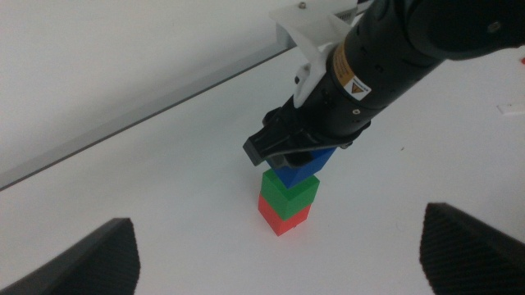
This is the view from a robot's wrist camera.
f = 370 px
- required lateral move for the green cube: right
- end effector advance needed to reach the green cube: 281 mm
